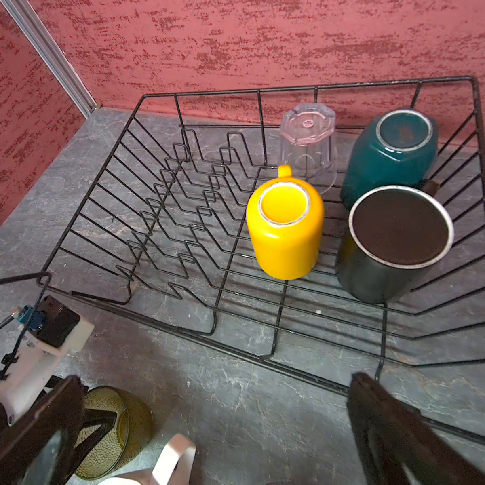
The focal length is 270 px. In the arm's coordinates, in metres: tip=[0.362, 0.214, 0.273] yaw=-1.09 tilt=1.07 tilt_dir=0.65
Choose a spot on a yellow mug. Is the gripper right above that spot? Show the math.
Yellow mug: pixel (284, 213)
Spot straight below the gripper: (276, 415)
Offset right in the image: about 0.041 m
Offset up in the image: about 0.159 m
Image right, in the arm's axes = (cos(yaw), sin(yaw)) = (cos(-1.09), sin(-1.09)) = (0.462, -0.887)
Image up, in the arm's axes = (-sin(yaw), cos(yaw)) = (0.887, 0.462)
Move = offset right * image right + offset up * image up = 0.041 * (0.462, -0.887) + 0.159 * (0.887, 0.462) = (0.160, 0.037) m
New position = tip + move = (0.362, 0.214) + (0.160, 0.037) = (0.522, 0.251) m
Distance to move = sqrt(0.160^2 + 0.037^2) = 0.164 m
Lined up (within 0.02 m)? 0.164 >= 0.02, so no
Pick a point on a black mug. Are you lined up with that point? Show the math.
Black mug: pixel (397, 238)
Spot straight below the gripper: (276, 415)
Offset right in the image: about 0.132 m
Offset up in the image: about 0.119 m
Image right, in the arm's axes = (cos(yaw), sin(yaw)) = (cos(-1.09), sin(-1.09)) = (0.462, -0.887)
Image up, in the arm's axes = (-sin(yaw), cos(yaw)) = (0.887, 0.462)
Move = offset right * image right + offset up * image up = 0.132 * (0.462, -0.887) + 0.119 * (0.887, 0.462) = (0.167, -0.062) m
New position = tip + move = (0.362, 0.214) + (0.167, -0.062) = (0.529, 0.152) m
Distance to move = sqrt(0.167^2 + (-0.062)^2) = 0.178 m
Lined up (within 0.02 m)? 0.178 >= 0.02, so no
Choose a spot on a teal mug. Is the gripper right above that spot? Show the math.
Teal mug: pixel (395, 148)
Spot straight below the gripper: (276, 415)
Offset right in the image: about 0.151 m
Offset up in the image: about 0.196 m
Image right, in the arm's axes = (cos(yaw), sin(yaw)) = (cos(-1.09), sin(-1.09)) = (0.462, -0.887)
Image up, in the arm's axes = (-sin(yaw), cos(yaw)) = (0.887, 0.462)
Move = offset right * image right + offset up * image up = 0.151 * (0.462, -0.887) + 0.196 * (0.887, 0.462) = (0.244, -0.043) m
New position = tip + move = (0.362, 0.214) + (0.244, -0.043) = (0.606, 0.171) m
Distance to move = sqrt(0.244^2 + (-0.043)^2) = 0.248 m
Lined up (within 0.02 m)? 0.248 >= 0.02, so no
